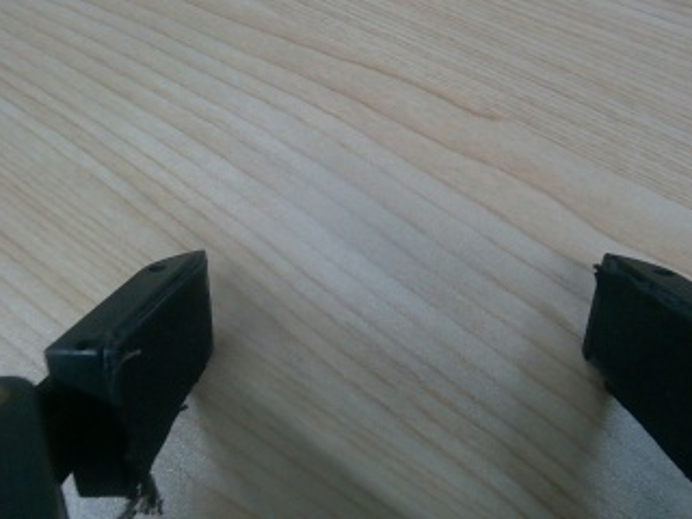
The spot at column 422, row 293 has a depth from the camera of 110 millimeters.
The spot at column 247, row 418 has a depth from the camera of 97 millimeters.
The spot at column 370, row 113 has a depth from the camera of 135 millimeters.
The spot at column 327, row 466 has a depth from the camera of 93 millimeters.
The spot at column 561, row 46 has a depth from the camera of 146 millimeters.
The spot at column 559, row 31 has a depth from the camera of 149 millimeters.
